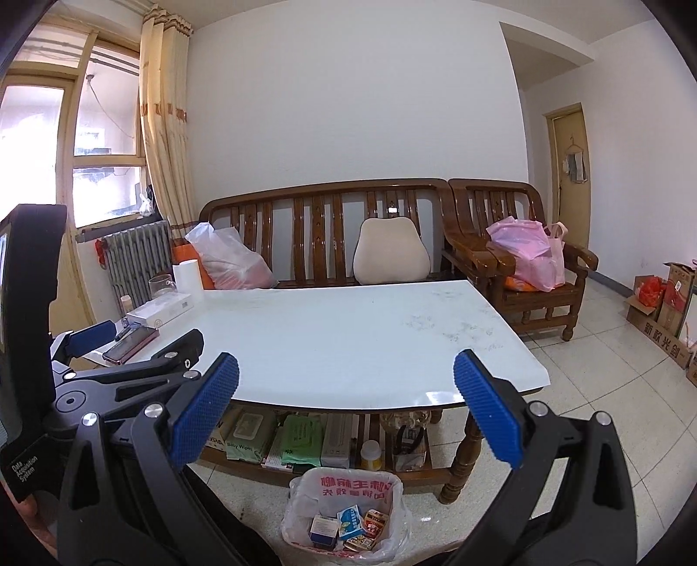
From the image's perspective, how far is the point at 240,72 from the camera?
1355mm

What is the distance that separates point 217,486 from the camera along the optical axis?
584 mm

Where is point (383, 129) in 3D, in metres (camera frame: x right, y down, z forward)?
(0.215, -0.935, 1.474)

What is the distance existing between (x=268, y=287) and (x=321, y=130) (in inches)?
39.99

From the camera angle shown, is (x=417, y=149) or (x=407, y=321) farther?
(x=417, y=149)

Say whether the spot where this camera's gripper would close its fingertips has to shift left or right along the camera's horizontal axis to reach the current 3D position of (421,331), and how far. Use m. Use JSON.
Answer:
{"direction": "right", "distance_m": 0.140}

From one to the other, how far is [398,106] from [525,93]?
7.770 ft

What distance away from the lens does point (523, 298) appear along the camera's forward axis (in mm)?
1029

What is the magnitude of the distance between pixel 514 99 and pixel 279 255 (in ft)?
6.580

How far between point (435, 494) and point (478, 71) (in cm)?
226.7

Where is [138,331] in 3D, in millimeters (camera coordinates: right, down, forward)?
(-522, 130, 507)

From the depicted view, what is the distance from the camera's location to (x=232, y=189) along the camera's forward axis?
1638mm

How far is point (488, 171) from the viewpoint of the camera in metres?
1.498

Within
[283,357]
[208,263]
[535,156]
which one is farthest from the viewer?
[535,156]

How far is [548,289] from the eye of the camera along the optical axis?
97.5cm

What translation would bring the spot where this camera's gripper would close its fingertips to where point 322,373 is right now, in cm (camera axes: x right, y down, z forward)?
(-4.2, 11.2, 27.4)

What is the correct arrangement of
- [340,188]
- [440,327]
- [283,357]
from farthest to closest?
[340,188], [440,327], [283,357]

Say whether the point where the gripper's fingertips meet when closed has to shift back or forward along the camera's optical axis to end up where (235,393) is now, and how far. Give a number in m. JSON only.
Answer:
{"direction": "forward", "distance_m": 0.234}

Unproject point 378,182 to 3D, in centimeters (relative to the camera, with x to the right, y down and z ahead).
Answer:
(18.1, -59.1, 155.2)

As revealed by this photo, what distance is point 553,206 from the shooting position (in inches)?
101.00

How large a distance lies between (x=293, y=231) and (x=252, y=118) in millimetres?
851

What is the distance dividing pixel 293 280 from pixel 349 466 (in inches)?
47.57

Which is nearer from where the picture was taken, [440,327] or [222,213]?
[440,327]

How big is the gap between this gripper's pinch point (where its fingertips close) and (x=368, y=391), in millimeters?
260

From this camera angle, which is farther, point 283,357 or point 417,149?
point 417,149

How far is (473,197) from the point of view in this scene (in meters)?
1.502

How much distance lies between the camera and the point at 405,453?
0.521 m
